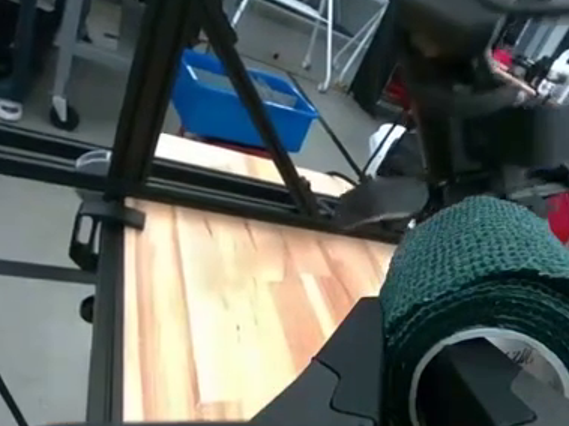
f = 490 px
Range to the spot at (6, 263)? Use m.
1.528
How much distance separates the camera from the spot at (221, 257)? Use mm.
521
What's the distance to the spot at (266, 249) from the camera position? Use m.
0.562
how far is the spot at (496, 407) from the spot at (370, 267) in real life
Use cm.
55.9
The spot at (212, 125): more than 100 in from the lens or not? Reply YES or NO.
NO
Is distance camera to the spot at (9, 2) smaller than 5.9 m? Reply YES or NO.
YES
